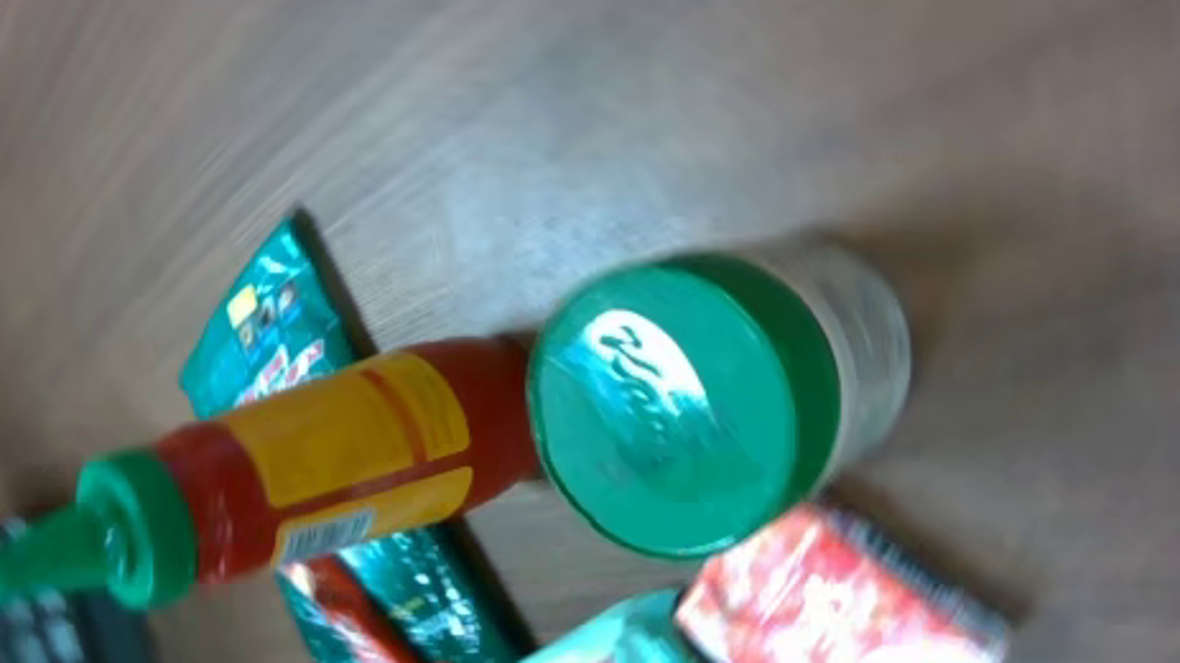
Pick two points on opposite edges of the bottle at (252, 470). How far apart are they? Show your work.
Physical size ~ 4.4 cm
Endpoints: (234, 410), (280, 561)
Size in the image = sqrt((280 - 234)**2 + (561 - 410)**2) = 158 px
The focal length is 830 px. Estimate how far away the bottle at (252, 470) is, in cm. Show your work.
Depth = focal length * physical size / size in the image = 830 * 4.4 / 158 = 23.1 cm
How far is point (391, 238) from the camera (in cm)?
33.8
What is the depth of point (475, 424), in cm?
26.6
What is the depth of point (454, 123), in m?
0.30
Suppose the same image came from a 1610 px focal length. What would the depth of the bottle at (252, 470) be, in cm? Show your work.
Depth = focal length * physical size / size in the image = 1610 * 4.4 / 158 = 44.8 cm
